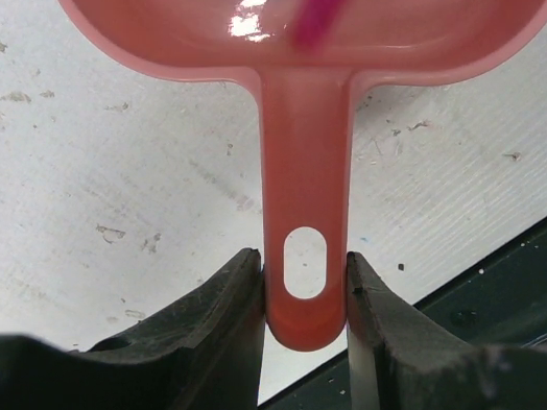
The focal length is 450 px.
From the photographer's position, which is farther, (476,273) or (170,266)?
(170,266)

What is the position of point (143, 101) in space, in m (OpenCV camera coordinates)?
(-0.053, -0.043, 0.194)

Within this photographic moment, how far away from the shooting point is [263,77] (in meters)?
0.12

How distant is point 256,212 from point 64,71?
0.326ft

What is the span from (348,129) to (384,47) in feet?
0.10

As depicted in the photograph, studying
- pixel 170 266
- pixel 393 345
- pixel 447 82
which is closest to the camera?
pixel 393 345

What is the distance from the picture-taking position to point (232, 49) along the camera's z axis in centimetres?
13.7

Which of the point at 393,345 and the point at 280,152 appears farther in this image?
the point at 280,152

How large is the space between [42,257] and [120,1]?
167 millimetres

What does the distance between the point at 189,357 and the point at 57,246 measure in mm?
209

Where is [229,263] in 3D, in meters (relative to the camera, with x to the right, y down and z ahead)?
(-0.012, 0.016, 0.128)

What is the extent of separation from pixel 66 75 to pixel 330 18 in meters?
0.12

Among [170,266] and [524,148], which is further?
[170,266]

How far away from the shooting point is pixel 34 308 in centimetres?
28.2

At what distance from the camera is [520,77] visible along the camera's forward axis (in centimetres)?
16.4

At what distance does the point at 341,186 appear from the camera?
12.8cm

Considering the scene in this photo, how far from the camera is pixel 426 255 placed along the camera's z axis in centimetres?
21.9

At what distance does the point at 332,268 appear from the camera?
13.1cm

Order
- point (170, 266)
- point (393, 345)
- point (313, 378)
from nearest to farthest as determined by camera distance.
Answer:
point (393, 345), point (170, 266), point (313, 378)

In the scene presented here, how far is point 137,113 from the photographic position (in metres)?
0.20

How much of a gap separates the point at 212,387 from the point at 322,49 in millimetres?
100

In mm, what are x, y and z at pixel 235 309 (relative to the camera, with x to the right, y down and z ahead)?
(-8, 22, 95)

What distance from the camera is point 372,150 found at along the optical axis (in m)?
0.19
